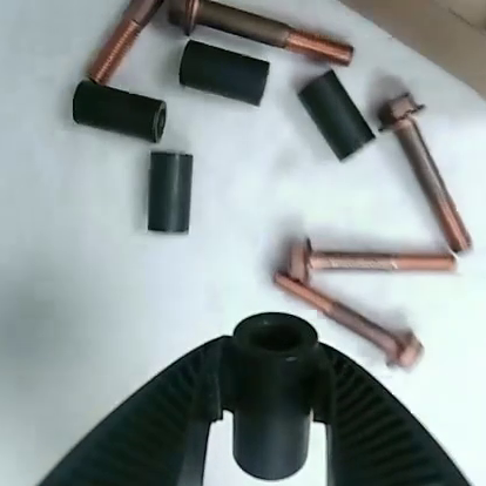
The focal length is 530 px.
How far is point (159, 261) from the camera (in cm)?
23.6
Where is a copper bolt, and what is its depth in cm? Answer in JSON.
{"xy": [398, 112], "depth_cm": 20.9}
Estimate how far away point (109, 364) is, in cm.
24.9
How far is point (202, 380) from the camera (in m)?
0.120
